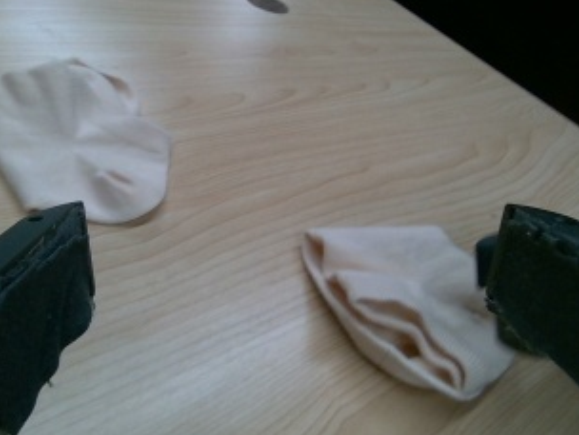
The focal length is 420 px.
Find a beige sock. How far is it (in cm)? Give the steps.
Pixel: (391, 273)
Edge pixels: (366, 230), (476, 395)
Apparent span = sqrt((476 - 366)^2 + (395 - 230)^2) = 198 px
Actual span ≈ 9.0 cm
Depth = focal length * actual span / apparent span = 420 * 9.0 / 198 = 19.1 cm
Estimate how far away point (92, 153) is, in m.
0.210
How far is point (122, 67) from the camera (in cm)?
28.8
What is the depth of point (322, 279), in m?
0.201
